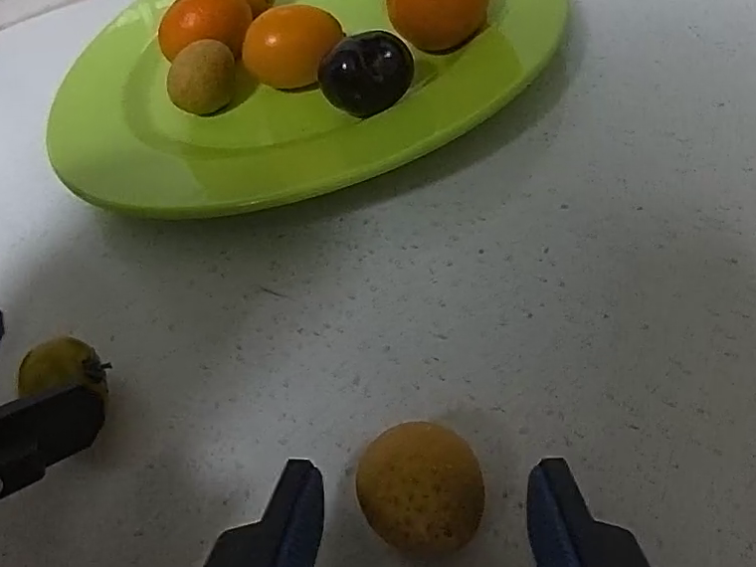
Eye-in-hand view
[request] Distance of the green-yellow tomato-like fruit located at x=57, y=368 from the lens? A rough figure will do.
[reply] 14 cm
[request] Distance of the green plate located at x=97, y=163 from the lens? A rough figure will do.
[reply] 20 cm
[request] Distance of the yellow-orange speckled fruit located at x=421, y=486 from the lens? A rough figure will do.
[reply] 11 cm
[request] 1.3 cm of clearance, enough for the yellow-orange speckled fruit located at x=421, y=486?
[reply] No
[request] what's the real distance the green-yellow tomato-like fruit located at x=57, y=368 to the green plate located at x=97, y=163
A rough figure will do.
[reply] 9 cm
